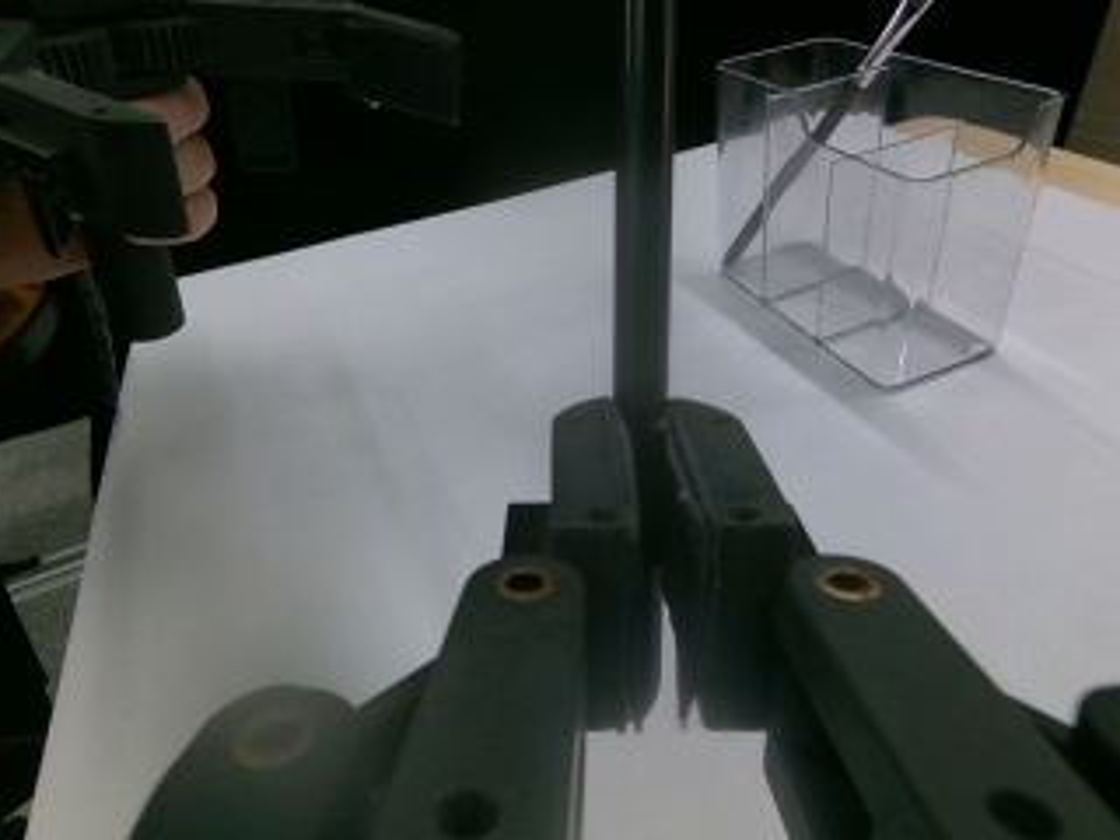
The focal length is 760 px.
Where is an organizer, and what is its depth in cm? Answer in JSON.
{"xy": [883, 211], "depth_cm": 25.7}
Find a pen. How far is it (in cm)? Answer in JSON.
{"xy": [638, 211], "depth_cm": 8.2}
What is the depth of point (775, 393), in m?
0.303
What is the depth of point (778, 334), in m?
0.336
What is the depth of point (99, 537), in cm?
28.6
